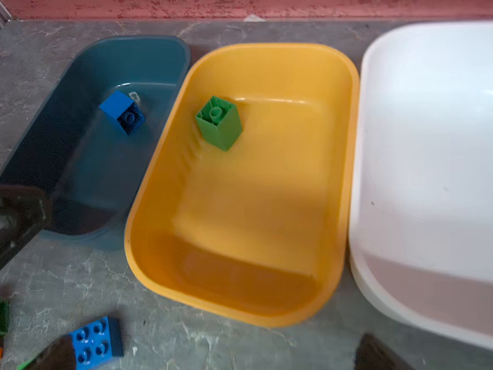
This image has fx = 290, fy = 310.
### Is the gripper's horizontal pixel coordinate larger or smaller than the blue brick at x=97, y=338's, when x is measured from the left edge of the camera image?
larger

### Suppose the robot spins its wrist half a turn around the camera's viewing axis. Would the blue brick at x=97, y=338 then appear left or right of the green brick at x=217, y=118?
right

### If y counts upward from the bottom of the image, does min(y of the green brick at x=217, y=118, y of the blue brick at x=97, y=338) equal the y of the green brick at x=217, y=118?
no

